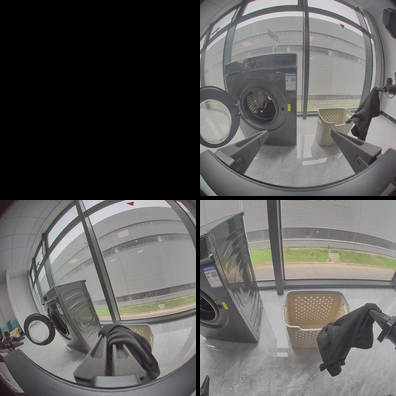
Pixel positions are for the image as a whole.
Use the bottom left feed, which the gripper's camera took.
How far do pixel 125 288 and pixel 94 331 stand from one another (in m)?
0.683

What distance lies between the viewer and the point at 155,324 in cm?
68.1

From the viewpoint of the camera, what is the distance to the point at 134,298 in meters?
0.820

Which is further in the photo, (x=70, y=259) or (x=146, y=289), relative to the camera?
(x=70, y=259)

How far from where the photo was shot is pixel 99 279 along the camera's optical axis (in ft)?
2.684

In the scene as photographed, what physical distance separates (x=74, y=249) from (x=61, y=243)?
560 mm

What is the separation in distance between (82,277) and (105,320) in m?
0.857

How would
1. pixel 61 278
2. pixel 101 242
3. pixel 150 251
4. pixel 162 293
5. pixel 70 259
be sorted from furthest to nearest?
1. pixel 61 278
2. pixel 70 259
3. pixel 101 242
4. pixel 162 293
5. pixel 150 251

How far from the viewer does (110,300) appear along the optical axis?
33.70 inches

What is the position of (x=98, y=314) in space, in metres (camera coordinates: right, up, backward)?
(0.007, -0.294, -1.188)

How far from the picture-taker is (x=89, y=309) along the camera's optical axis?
769 millimetres

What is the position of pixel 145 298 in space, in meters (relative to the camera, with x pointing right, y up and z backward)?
(0.622, -0.008, -0.740)

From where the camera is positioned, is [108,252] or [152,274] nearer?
[152,274]

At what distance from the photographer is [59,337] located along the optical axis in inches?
47.71

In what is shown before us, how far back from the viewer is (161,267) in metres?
0.519

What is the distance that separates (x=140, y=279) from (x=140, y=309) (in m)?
0.428

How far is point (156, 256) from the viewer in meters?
0.508
